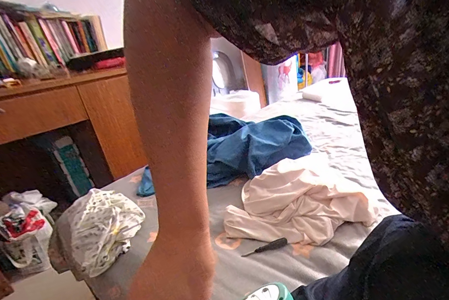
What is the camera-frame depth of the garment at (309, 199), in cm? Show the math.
Edges: (227, 206), (377, 218)
Actual span across the view: about 36.5 cm
Apparent span = sqrt((377 - 227)^2 + (218 - 206)^2) = 150 px
Focal length: about 260 px
Depth = focal length * actual span / apparent span = 260 * 36.5 / 150 = 63.3 cm
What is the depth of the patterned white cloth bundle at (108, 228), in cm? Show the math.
Edges: (71, 270), (139, 207)
Actual span across the view: about 22.9 cm
Apparent span = sqrt((139 - 71)^2 + (270 - 207)^2) = 93 px
Depth = focal length * actual span / apparent span = 260 * 22.9 / 93 = 64.0 cm
